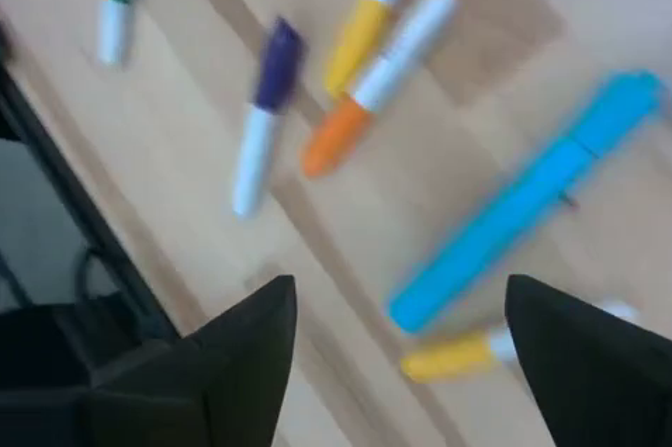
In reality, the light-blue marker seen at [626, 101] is 1.6 cm wide.
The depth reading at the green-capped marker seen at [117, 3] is 21.2 cm.
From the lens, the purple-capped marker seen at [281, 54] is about 18.5 cm away.
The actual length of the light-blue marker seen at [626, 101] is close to 12.0 cm.
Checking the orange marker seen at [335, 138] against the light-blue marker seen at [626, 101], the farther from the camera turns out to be the orange marker.
